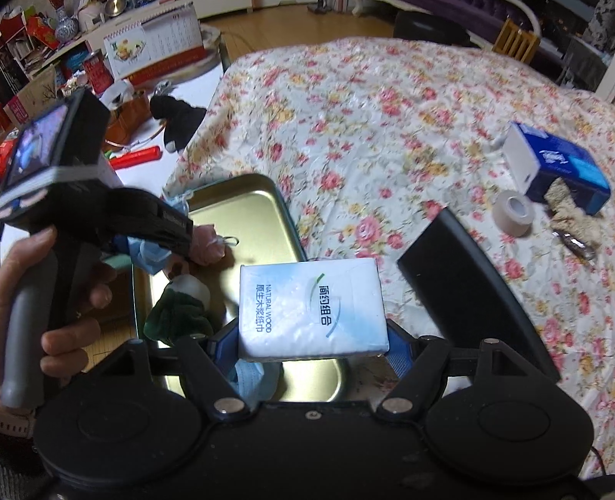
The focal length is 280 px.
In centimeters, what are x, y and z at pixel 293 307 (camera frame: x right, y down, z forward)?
(-1.0, 2.3, 12.1)

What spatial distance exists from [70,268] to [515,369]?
21.7cm

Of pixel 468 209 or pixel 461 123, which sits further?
pixel 461 123

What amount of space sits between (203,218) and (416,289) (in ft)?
0.911

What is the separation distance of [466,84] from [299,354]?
515mm

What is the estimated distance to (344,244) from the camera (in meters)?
0.272

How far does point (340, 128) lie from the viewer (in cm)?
33.6

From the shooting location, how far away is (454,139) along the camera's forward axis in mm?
316

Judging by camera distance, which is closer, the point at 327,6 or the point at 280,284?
the point at 280,284

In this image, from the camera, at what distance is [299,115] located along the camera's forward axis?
0.358m

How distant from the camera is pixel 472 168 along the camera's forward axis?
0.979ft

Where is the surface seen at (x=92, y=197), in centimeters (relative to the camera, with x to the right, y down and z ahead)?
(-12.7, -3.2, 12.5)

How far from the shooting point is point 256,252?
1.087 feet

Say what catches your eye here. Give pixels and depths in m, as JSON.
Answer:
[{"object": "green-and-white soft toy", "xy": [180, 311], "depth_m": 0.247}, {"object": "white tissue pack", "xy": [311, 308], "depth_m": 0.121}]

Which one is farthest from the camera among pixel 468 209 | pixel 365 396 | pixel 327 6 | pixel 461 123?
pixel 327 6

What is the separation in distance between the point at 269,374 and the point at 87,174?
0.212m

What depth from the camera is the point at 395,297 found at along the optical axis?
0.239 m

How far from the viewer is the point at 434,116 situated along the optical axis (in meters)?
0.338
